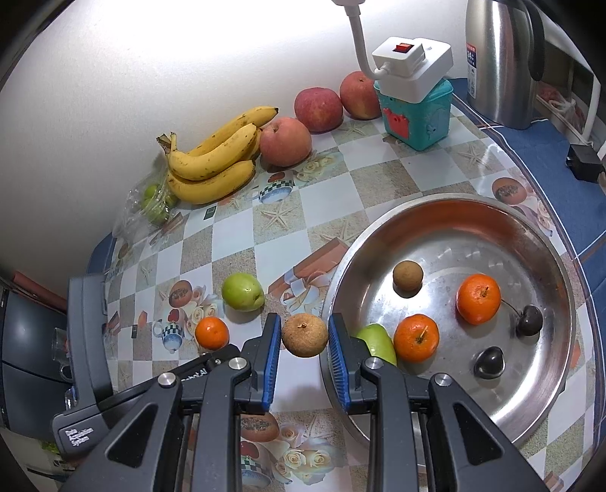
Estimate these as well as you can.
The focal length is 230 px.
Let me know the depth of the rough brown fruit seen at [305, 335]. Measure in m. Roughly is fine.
Its depth is about 0.11 m.
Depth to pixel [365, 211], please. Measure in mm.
That's 237 mm.
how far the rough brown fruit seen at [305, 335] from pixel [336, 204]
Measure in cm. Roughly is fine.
Looks like 18 cm.
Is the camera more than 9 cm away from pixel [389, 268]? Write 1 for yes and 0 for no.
1
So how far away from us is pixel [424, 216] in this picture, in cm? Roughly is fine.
19 cm.
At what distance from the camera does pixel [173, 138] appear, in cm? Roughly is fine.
Looks like 32 cm.
